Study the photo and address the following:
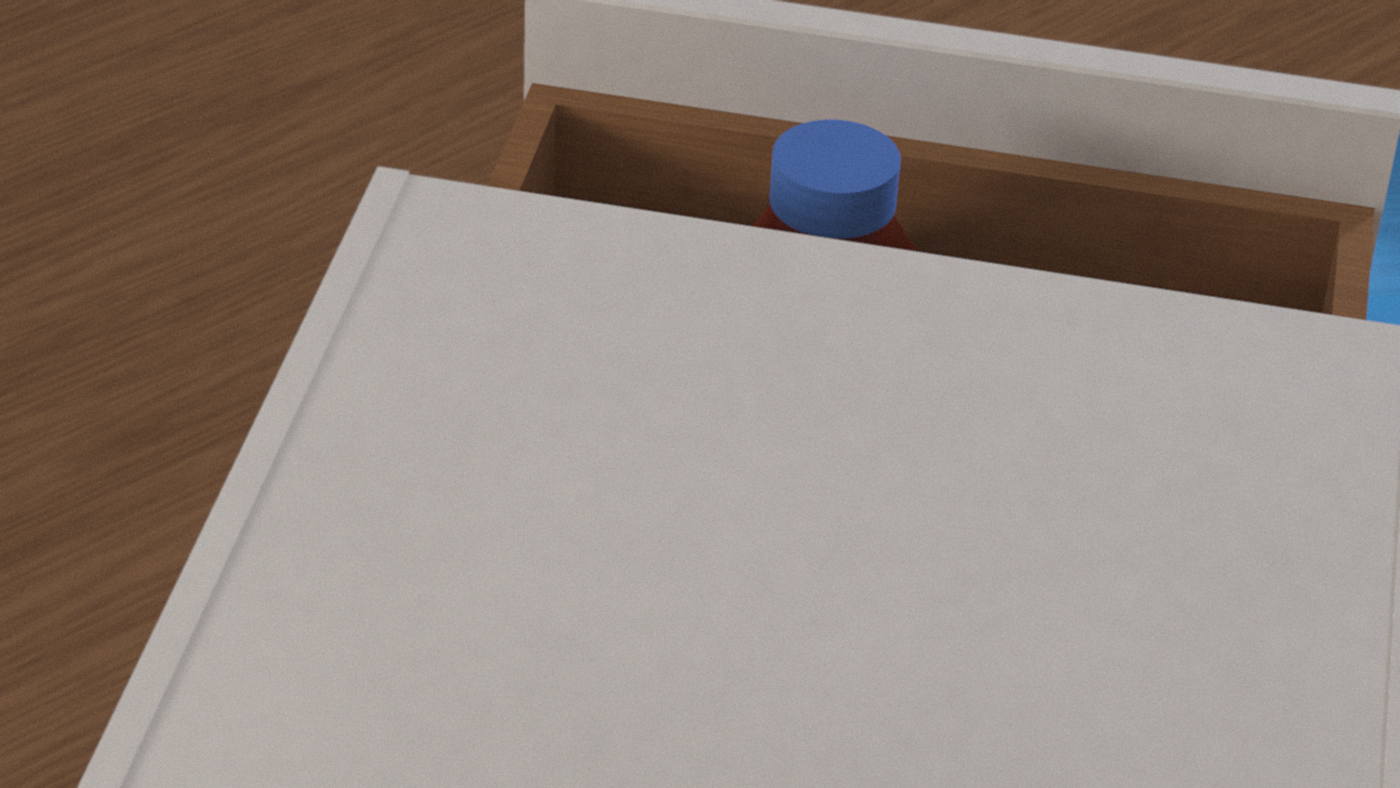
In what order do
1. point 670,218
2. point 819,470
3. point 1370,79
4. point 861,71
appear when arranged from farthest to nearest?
point 1370,79 → point 861,71 → point 670,218 → point 819,470

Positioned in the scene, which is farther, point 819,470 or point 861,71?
point 861,71

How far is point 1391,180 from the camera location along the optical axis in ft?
4.191

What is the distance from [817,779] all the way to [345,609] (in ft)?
0.322

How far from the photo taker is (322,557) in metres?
0.656

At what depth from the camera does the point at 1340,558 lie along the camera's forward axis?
0.669 metres

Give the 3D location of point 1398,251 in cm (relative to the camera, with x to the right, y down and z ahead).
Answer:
(26.3, -5.4, 127.3)

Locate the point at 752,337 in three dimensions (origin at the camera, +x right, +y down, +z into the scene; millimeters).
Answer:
(11, -12, 716)

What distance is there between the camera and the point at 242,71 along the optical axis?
2.909 meters

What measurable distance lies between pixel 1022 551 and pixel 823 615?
0.045m

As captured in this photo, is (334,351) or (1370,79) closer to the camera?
(334,351)

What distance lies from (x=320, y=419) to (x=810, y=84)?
0.653ft

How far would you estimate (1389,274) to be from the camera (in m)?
1.268

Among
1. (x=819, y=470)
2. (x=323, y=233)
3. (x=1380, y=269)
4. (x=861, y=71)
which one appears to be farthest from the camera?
(x=323, y=233)

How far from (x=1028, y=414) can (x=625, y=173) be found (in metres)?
0.188

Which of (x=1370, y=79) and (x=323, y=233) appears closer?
(x=323, y=233)

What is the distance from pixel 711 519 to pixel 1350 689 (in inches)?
5.05

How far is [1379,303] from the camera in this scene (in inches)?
49.46

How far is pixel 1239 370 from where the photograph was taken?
2.345ft

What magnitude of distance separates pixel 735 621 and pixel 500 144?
2214mm

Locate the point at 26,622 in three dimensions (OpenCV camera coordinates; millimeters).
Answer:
(-470, 160, 2362)

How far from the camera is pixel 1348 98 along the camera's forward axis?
814 mm

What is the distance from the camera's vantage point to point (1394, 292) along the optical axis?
126.2cm
